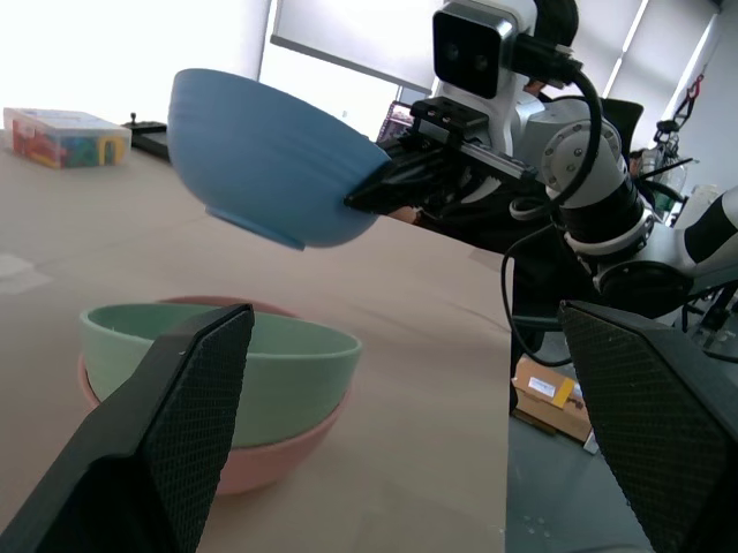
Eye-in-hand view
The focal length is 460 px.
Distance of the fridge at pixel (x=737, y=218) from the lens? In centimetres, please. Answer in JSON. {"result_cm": null}
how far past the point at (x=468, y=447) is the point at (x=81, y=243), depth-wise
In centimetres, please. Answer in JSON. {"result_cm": 13.5}
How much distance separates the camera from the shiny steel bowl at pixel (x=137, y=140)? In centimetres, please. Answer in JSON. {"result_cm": null}
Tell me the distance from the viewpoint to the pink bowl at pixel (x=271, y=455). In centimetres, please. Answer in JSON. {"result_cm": 18.9}
